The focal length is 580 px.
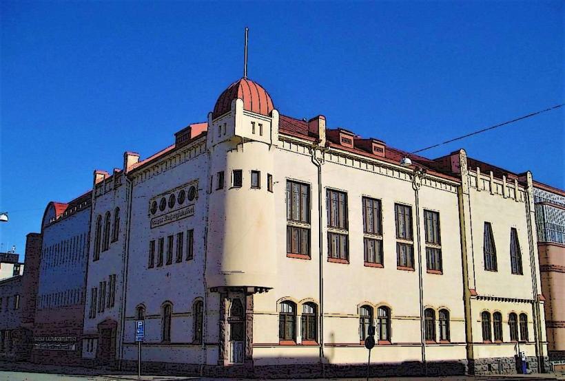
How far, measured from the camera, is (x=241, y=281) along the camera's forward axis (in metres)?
25.7

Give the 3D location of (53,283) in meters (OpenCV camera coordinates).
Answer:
(-19.96, 8.13, 50.12)

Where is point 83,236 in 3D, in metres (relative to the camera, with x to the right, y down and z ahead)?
(-15.43, 3.61, 44.66)

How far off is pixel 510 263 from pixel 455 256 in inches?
221

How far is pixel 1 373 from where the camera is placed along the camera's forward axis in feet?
102

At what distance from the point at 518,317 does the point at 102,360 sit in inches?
1093

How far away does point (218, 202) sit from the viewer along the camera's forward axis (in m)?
27.3

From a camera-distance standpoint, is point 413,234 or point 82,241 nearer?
point 413,234

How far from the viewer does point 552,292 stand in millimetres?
41719

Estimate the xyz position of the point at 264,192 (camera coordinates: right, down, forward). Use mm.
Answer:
(-832, 82, 27234)

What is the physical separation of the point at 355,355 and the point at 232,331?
24.0 ft

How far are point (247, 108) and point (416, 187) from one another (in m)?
12.8

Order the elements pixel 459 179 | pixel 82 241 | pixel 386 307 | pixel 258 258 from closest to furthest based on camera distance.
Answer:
1. pixel 258 258
2. pixel 386 307
3. pixel 459 179
4. pixel 82 241

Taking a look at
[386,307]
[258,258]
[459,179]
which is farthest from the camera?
[459,179]

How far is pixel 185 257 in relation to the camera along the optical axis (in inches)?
1167

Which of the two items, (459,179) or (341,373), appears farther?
(459,179)

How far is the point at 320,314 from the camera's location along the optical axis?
28375 millimetres

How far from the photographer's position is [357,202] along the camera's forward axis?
104 feet

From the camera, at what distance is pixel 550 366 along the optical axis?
39875mm

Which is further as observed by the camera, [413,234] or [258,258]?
[413,234]

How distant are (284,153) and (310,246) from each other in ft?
15.9

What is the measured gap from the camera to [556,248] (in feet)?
139

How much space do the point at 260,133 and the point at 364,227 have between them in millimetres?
8577
